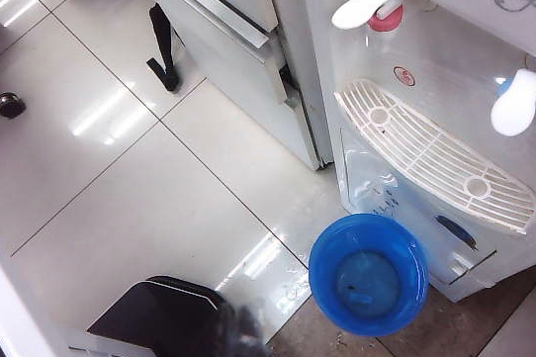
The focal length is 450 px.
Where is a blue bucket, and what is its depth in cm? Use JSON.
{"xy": [367, 262], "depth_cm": 91.5}
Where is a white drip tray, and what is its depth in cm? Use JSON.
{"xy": [415, 145], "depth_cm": 46.9}
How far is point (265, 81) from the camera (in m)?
0.730
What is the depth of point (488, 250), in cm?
53.1
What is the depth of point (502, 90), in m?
0.264
